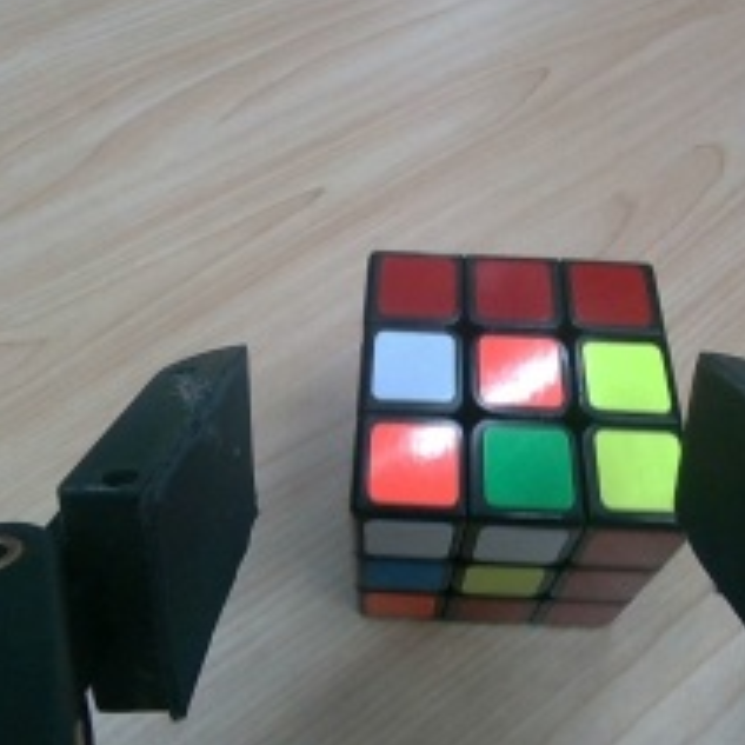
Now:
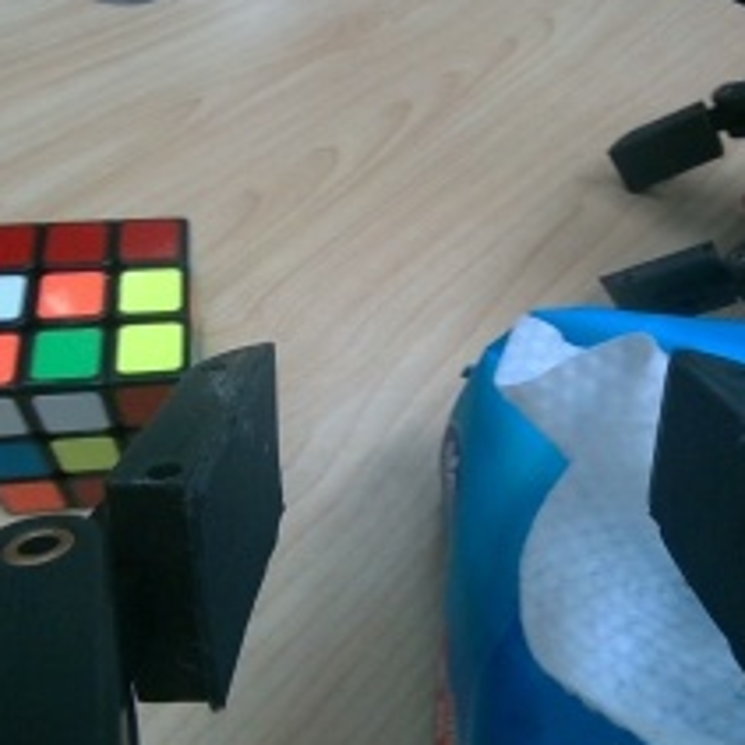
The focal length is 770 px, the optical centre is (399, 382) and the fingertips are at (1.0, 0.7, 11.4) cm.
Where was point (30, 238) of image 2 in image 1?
[451, 276]
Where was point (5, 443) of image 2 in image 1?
[411, 563]
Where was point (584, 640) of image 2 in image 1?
out of view
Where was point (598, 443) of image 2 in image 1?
out of view
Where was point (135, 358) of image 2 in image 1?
[621, 485]
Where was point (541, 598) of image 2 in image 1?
out of view
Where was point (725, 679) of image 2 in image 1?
out of view
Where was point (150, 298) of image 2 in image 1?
[626, 389]
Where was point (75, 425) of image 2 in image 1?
[512, 557]
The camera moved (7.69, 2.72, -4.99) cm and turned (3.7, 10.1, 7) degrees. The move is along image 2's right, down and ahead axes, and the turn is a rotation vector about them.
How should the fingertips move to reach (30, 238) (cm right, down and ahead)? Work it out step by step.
In image 1: (451, 276)
Lens distortion: small
With the camera's turn undone = (451, 276) rotated by (-3.7, -10.1, -7) degrees = (305, 329)
Disparity in x = 305 − 30 = 275 px
Pixels from centre = 305 − 399 = -94 px
Depth = (focal length × move right − pixels from centre × move ahead) / disparity = (770 × 7.69 − (-94) × (-4.99)) / 275 = (5921.3 − 469.06) / 275 = 5452.24 / 275 = 19.8 cm
Right of the camera = (x − centre x) × depth / focal length = (30 − 399) × 19.8 / 770 = -9.5 cm
Down from the camera = (y − centre y) × depth / focal length = (238 − 382) × 19.8 / 770 = -3.7 cm
Offset = (right, down, depth) − fingertips = (-9.5, -3.7, 19.8) − (1.0, 0.7, 11.4) = (-10.5, -4.4, 8.4) cm
Between the fingers? no
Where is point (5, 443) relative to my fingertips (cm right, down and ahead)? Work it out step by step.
In image 1: (411, 563)
Lens distortion: small
With the camera's turn undone = (411, 563) rotated by (-3.7, -10.1, -7) degrees = (299, 624)
Disparity in x = 299 − 5 = 294 px
Pixels from centre = 299 − 399 = -100 px
Depth = (focal length × move right − pixels from centre × move ahead) / disparity = (770 × 7.69 − (-100) × (-4.99)) / 294 = (5921.3 − 499) / 294 = 5422.3 / 294 = 18.4 cm
Right of the camera = (x − centre x) × depth / focal length = (5 − 399) × 18.4 / 770 = -9.4 cm
Down from the camera = (y − centre y) × depth / focal length = (443 − 382) × 18.4 / 770 = 1.5 cm
Offset = (right, down, depth) − fingertips = (-9.4, 1.5, 18.4) − (1.0, 0.7, 11.4) = (-10.4, 0.8, 7.0) cm
Between the fingers? no
